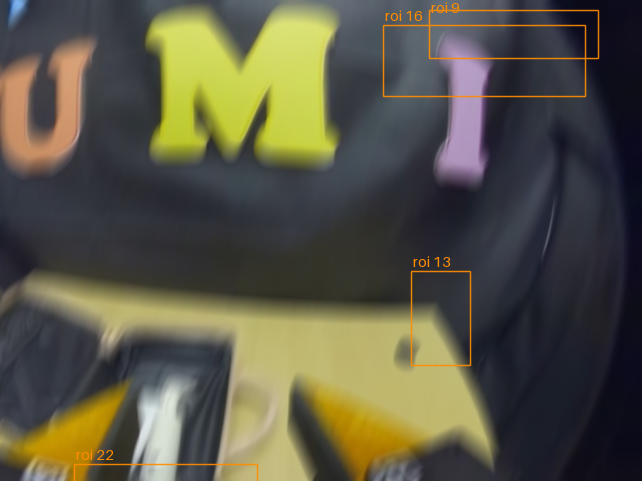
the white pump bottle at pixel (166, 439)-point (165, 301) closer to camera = The white pump bottle at pixel (166, 439).
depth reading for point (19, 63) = 0.531 m.
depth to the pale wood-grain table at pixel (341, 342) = 0.704 m.
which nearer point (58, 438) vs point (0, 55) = Point (58, 438).
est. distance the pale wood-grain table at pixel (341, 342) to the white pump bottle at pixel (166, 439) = 0.418 m.
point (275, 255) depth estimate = 0.740 m.
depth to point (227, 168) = 0.664 m.
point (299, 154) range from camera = 0.662 m.
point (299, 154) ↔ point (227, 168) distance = 0.143 m.
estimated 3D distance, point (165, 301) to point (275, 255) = 0.287 m.
